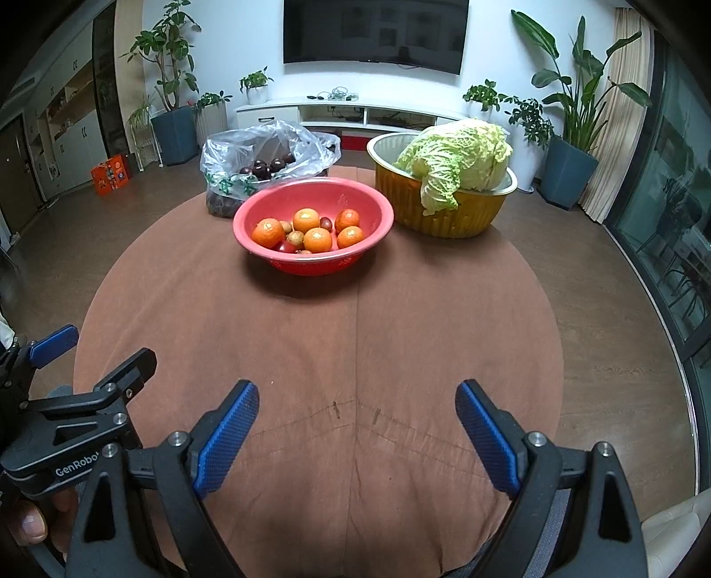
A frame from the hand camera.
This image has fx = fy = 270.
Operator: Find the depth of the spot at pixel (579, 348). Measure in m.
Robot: The camera is separated from the spot at pixel (579, 348) by 0.825 meters.
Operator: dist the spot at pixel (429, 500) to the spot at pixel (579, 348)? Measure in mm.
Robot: Measured in 3D, the distance from the spot at pixel (429, 500) to the spot at pixel (579, 348) is 1069 millimeters.
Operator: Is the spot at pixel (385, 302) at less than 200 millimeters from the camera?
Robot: No.
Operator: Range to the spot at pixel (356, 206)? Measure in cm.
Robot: Relative to the camera, the spot at pixel (356, 206) sits at a depth of 36.6 centimeters.
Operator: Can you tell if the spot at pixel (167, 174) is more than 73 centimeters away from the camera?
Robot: Yes.
